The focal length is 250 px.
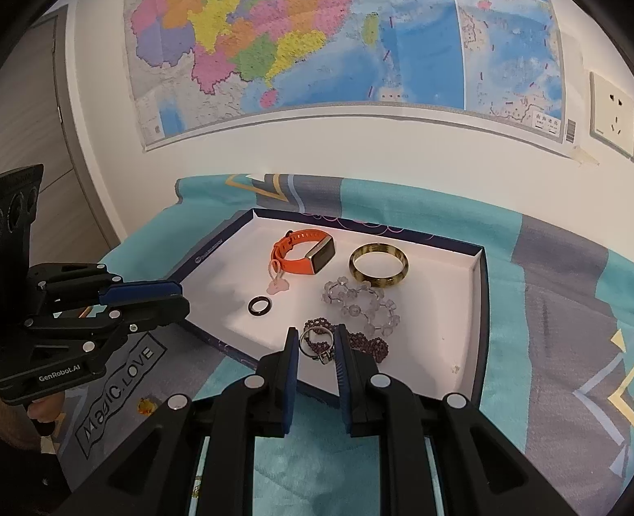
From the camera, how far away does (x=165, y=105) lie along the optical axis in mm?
428

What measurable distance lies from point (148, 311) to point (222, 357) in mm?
92

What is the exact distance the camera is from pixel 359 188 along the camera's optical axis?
0.333 meters

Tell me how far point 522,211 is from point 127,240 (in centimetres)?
66.9

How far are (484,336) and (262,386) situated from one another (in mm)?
158

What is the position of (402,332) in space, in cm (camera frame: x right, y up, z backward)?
(7.0, -6.0, -19.0)

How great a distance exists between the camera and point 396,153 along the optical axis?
11.62 inches

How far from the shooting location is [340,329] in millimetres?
112

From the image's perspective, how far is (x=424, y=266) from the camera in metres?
0.243

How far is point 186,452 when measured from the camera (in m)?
0.048

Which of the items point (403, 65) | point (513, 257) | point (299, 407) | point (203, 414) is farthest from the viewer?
point (513, 257)

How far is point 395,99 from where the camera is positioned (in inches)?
9.90

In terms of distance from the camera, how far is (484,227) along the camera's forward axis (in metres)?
0.262

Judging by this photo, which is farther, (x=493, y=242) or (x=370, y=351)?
(x=493, y=242)

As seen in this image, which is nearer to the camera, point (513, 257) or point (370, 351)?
point (370, 351)

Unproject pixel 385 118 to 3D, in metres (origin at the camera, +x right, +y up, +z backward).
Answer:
(0.086, 0.177, -0.274)

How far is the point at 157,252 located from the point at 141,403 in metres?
0.266
